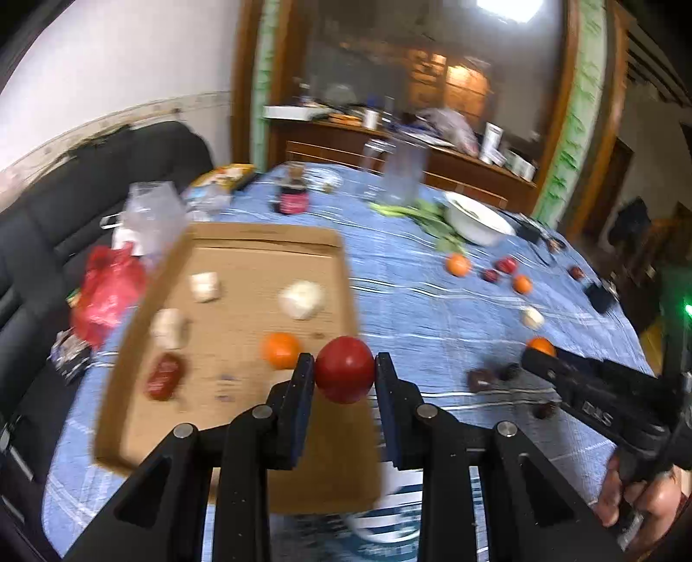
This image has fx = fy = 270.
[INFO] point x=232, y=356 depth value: 21.6 centimeters
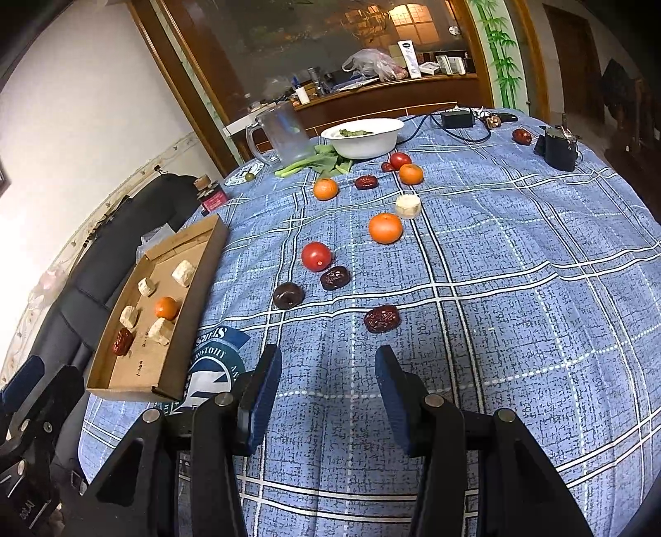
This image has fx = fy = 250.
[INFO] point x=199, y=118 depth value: 114.2 centimeters
